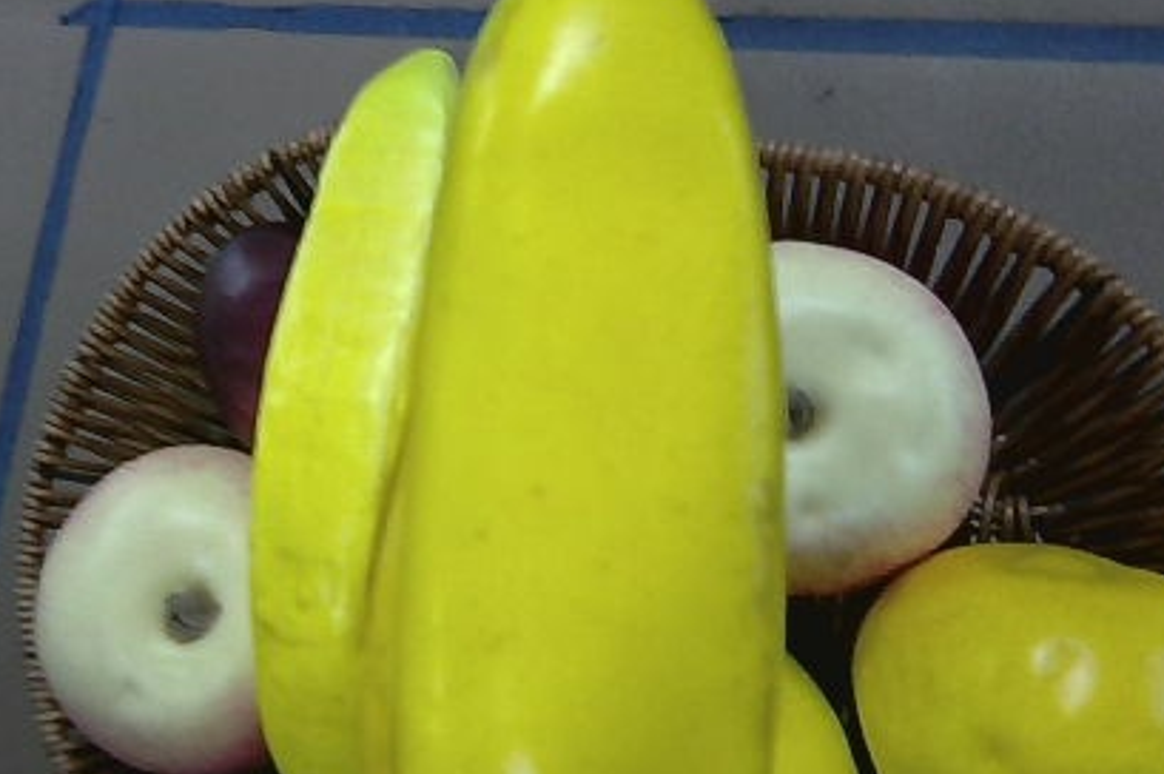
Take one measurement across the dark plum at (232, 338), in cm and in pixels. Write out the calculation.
Real size ≈ 4.8 cm
Endpoints: (218, 401), (259, 227)
Apparent size = √((259 − 218)² + (401 − 227)²) = 179 px
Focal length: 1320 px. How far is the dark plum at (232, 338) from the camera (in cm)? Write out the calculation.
Distance = focal length × real size ÷ apparent size = 1320 × 4.8 ÷ 179 = 35.4 cm
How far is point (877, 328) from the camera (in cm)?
27.0
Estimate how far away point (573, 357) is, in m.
0.130
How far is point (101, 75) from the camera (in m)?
0.447
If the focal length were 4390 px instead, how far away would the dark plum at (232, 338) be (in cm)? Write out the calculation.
Distance = focal length × real size ÷ apparent size = 4390 × 4.8 ÷ 179 = 117.7 cm
